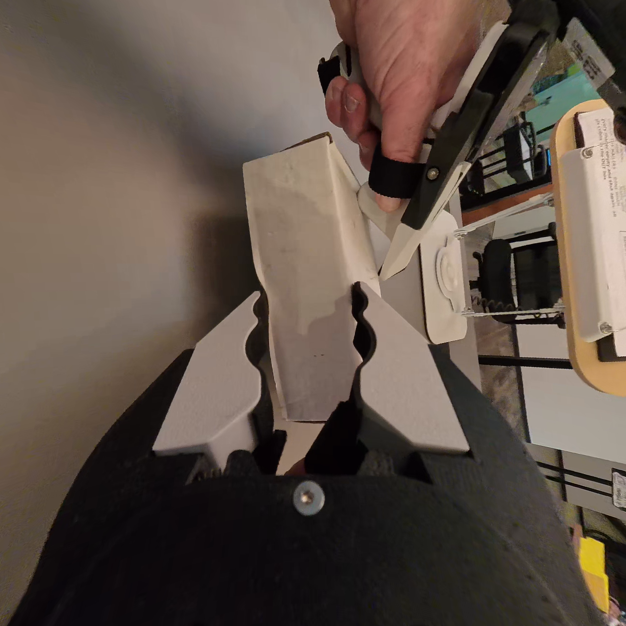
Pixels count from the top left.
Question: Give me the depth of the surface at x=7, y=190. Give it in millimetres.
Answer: 120 mm

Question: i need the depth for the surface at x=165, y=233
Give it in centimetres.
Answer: 16.3 cm

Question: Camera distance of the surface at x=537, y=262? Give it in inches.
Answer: 69.8 in

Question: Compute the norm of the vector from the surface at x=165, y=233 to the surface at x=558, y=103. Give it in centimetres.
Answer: 508.1 cm

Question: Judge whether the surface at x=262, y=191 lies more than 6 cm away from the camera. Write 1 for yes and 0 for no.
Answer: 1

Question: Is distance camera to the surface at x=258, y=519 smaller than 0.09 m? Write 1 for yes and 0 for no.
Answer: 1

